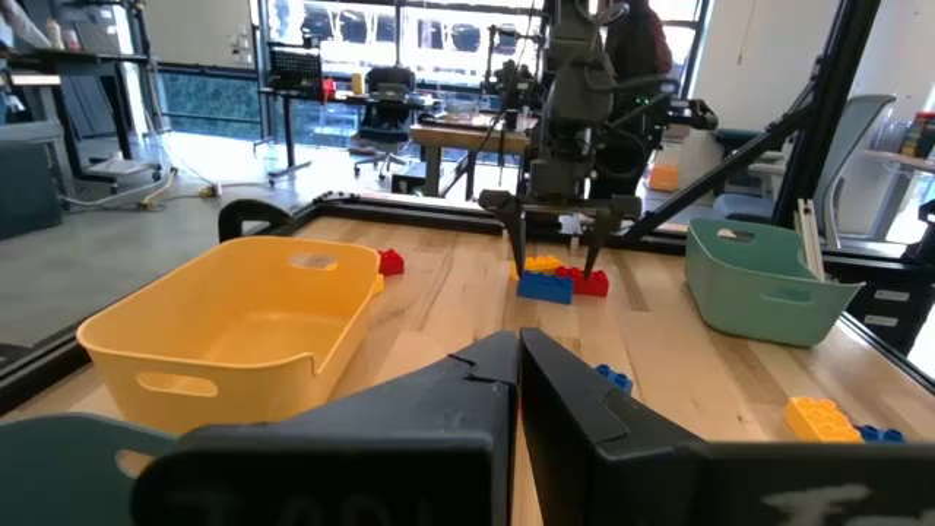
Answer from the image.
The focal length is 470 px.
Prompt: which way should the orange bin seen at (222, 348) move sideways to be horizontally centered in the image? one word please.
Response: Right

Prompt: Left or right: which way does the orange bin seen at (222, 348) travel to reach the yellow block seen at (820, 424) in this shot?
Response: Right

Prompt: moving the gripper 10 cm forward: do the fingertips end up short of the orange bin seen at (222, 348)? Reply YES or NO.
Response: YES

